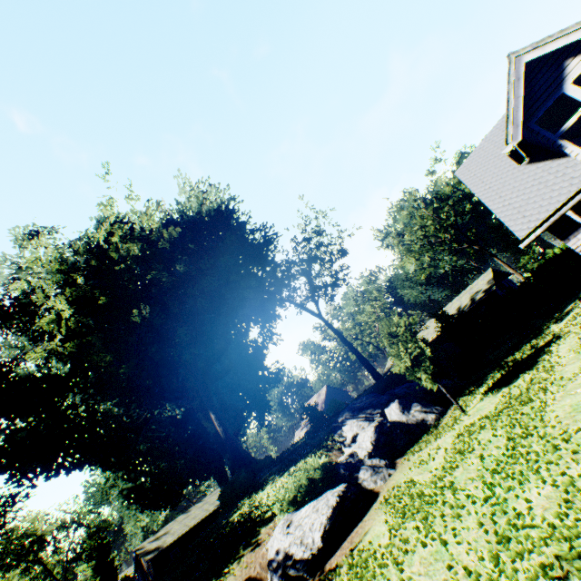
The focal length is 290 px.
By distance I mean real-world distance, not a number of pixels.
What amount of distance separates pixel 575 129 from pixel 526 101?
7.86 metres

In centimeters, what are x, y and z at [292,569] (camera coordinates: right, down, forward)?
(7, 829, 862)

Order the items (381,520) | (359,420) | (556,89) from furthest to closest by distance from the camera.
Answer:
1. (359,420)
2. (381,520)
3. (556,89)

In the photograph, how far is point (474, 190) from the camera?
11.3m

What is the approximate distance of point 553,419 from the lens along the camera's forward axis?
22.2 feet

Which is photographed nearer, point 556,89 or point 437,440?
point 556,89

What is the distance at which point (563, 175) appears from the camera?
25.2 ft

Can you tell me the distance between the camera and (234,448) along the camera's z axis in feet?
73.2

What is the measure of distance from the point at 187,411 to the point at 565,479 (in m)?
32.3

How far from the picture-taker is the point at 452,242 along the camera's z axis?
5256 centimetres

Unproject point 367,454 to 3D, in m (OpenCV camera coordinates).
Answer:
(3.48, 7.44, 13.20)

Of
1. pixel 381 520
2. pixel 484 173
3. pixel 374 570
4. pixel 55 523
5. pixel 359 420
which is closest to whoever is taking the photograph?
pixel 374 570

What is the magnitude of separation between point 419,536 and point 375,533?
2334 mm

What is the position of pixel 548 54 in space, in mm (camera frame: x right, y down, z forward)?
(6557, -6004, 7375)

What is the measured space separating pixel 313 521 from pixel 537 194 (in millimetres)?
12409

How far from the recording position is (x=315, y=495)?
11.9 m

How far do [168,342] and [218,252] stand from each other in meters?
9.23

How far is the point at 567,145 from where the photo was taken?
7391 millimetres

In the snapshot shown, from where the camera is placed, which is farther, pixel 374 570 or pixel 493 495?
pixel 374 570

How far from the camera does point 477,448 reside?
841 centimetres

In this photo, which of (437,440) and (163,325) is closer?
(437,440)

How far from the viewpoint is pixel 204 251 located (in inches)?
985

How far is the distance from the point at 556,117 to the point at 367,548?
55.5ft
